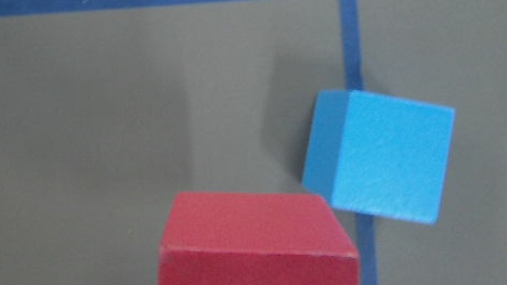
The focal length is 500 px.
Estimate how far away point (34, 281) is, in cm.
25.2
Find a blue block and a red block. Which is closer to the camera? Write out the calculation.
Blue block: at (376, 160), depth ≈ 21.7 cm
Red block: at (255, 263), depth ≈ 12.6 cm
Compare the depths: 12.6 < 21.7
Closer to the camera: red block
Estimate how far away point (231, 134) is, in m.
0.262
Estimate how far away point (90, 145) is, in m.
0.256
